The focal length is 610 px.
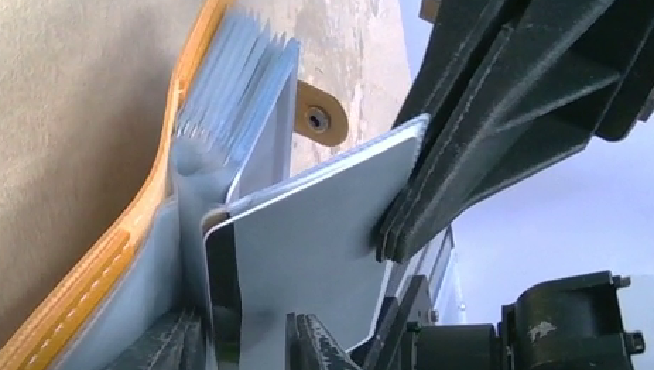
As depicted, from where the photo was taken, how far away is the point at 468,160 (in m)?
0.151

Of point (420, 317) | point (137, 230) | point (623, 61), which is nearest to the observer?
point (137, 230)

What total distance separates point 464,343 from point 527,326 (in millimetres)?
43

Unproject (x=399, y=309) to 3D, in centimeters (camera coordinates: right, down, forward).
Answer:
(5.3, 9.3, 45.3)

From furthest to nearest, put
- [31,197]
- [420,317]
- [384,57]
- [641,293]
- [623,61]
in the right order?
[384,57], [420,317], [641,293], [623,61], [31,197]

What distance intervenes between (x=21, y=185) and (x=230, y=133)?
5.3 centimetres

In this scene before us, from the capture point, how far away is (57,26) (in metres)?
0.161

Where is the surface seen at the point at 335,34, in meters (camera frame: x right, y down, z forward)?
(0.004, -0.096, 0.399)

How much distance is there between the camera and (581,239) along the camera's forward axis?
66.6cm

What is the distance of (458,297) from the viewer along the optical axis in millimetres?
719

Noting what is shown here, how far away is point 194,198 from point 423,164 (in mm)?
55

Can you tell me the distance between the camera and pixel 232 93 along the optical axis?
0.153 m

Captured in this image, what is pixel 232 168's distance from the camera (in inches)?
5.34

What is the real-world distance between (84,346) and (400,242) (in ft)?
0.260

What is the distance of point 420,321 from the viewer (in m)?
0.478

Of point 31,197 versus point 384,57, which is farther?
point 384,57

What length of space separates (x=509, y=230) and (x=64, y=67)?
60.3 cm

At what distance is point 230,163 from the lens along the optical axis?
5.37 inches

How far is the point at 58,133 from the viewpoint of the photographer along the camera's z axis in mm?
156

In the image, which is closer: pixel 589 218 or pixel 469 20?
pixel 469 20

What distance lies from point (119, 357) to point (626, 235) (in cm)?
64.6

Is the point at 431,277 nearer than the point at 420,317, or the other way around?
the point at 420,317

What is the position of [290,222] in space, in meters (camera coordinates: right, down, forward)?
(-0.008, 0.008, 0.132)
